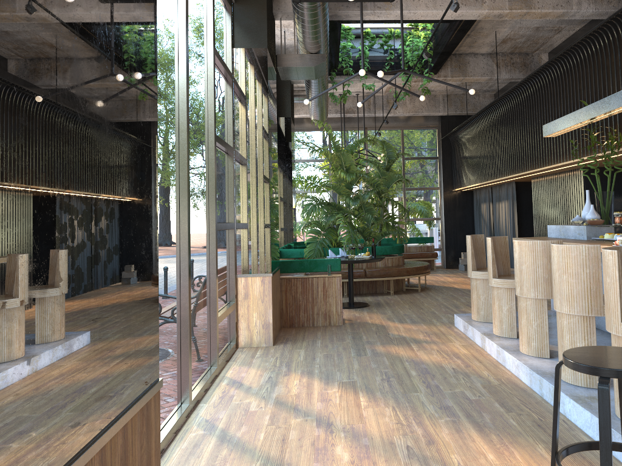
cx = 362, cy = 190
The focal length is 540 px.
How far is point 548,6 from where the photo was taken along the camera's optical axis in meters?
7.00

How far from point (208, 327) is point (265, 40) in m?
3.15

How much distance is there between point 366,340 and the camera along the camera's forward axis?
5.94m

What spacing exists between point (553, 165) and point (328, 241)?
4150mm

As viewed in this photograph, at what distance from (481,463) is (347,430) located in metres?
0.90

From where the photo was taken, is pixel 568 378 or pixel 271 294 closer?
pixel 568 378

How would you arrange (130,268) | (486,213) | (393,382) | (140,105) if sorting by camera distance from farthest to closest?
(486,213)
(393,382)
(140,105)
(130,268)

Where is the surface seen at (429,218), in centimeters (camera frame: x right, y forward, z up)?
(178, 1427, -75)

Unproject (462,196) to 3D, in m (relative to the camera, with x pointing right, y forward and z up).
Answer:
(2.63, 14.19, -0.17)

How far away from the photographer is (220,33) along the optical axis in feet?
18.3

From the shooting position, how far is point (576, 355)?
2.40 metres

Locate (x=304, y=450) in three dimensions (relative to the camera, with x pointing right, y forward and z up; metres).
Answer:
(-0.34, 3.13, -1.52)

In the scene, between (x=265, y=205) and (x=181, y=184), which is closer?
(x=181, y=184)

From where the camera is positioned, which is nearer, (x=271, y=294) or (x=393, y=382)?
(x=393, y=382)

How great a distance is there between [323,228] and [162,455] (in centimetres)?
701

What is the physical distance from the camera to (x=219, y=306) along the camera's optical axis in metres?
5.21

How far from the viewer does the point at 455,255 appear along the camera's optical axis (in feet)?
46.2

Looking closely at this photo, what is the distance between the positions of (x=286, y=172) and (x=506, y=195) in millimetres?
4697

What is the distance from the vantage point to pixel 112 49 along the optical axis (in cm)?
158

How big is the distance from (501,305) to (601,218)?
5.51 feet

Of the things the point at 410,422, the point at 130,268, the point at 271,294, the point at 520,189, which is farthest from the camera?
the point at 520,189

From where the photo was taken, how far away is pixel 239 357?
5.36m

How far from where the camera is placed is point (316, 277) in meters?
6.98
